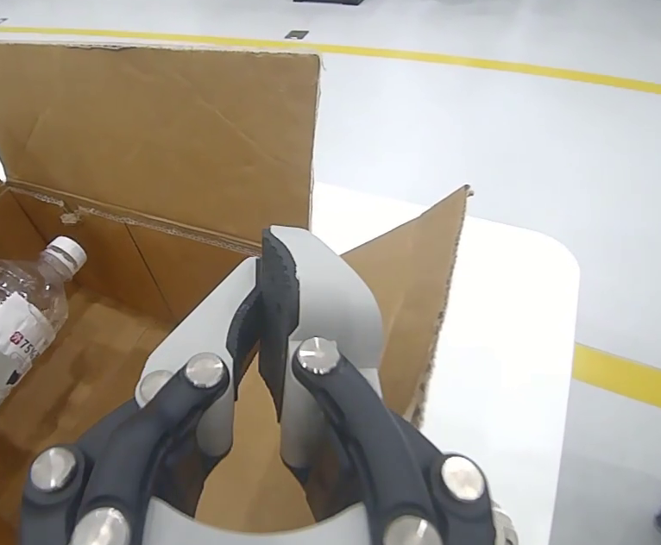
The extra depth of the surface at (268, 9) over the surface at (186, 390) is 2.509 metres.
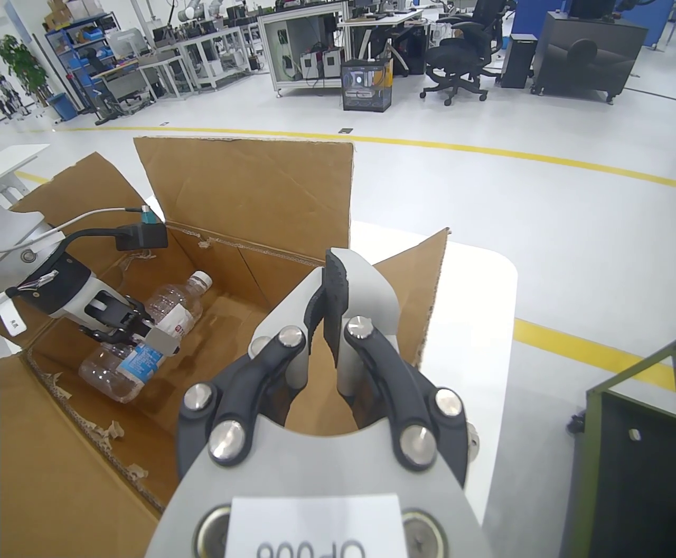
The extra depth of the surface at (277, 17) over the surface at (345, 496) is 2.704 metres.
